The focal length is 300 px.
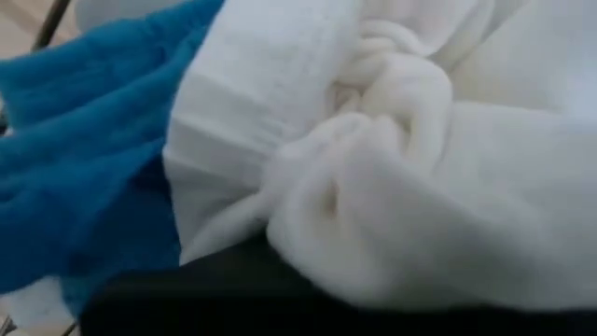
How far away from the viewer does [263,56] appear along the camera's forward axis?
0.255 feet

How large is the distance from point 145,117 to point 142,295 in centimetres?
6.7

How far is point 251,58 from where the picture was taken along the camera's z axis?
0.254 feet

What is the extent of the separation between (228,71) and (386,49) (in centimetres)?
5.5

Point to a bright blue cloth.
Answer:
[85, 159]

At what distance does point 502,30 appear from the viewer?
106 millimetres

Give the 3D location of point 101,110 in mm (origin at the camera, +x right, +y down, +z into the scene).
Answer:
(-58, -17, 88)

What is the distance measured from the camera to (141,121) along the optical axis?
0.090 m

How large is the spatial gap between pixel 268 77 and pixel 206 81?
0.016 meters

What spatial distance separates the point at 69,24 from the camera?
0.346 ft

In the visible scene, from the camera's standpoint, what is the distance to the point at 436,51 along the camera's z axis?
10.3 cm

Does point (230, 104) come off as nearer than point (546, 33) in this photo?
Yes

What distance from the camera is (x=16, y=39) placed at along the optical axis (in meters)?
0.105

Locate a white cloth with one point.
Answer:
[392,140]

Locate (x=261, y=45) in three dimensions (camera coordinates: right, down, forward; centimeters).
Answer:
(-0.9, -3.2, 7.8)

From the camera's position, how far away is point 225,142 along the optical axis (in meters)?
0.077

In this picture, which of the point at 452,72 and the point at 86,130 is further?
the point at 452,72

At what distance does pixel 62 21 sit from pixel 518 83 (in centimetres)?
15.8

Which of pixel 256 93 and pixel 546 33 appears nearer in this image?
pixel 256 93
